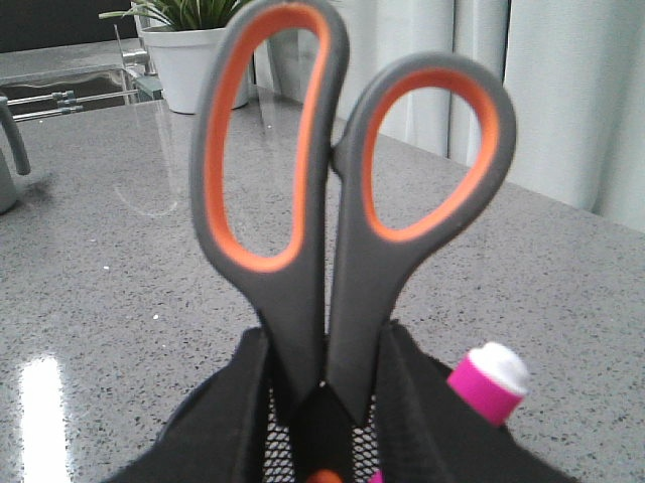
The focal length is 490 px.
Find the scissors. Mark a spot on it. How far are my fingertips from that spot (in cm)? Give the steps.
Where the fingertips would meet: at (329, 364), depth ~ 11.7 cm
Scissors: at (377, 256), depth ~ 11.9 cm
Ahead = object depth - fingertip depth = 11.9 - 11.7 = 0.2 cm
Right of the fingertips ~ 1.2 cm
Down from the fingertips ~ -2.6 cm
Total distance = sqrt(ahead**2 + right**2 + down**2) = sqrt(0.2**2 + 1.2**2 + (-2.6)**2) = 2.9 cm
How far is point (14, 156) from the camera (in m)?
0.550
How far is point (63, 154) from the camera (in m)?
0.668
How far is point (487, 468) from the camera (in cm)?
6.2
